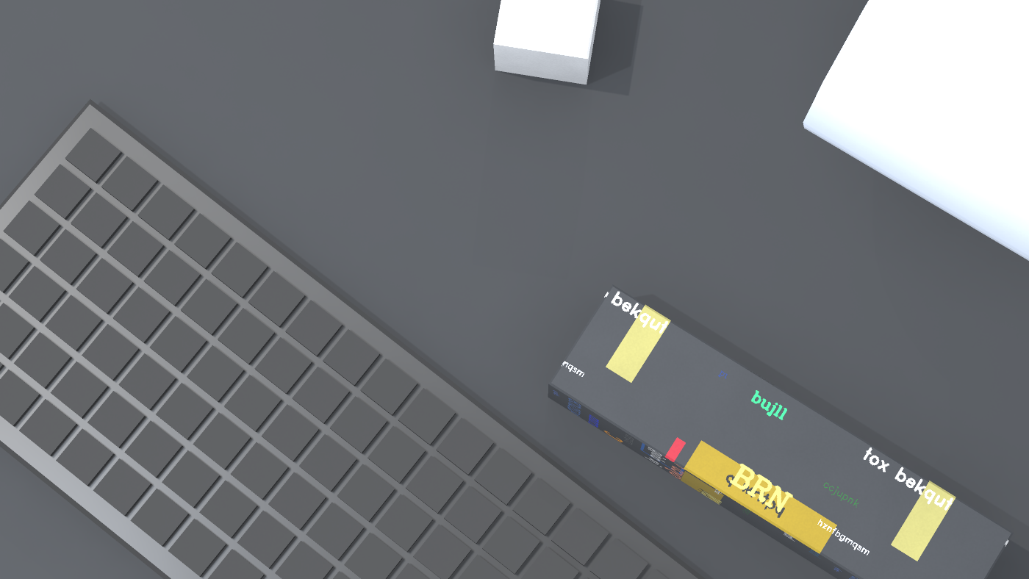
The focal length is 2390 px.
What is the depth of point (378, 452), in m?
0.930
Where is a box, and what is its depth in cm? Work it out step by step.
Location: (766, 452)
Endpoints: (743, 519), (812, 407)
Apparent span = sqrt((812 - 743)**2 + (519 - 407)**2) = 132 px
Actual span ~ 5.1 cm
Depth = focal length * actual span / apparent span = 2390 * 5.1 / 132 = 92.3 cm
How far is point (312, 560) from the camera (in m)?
0.922
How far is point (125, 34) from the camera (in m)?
0.982
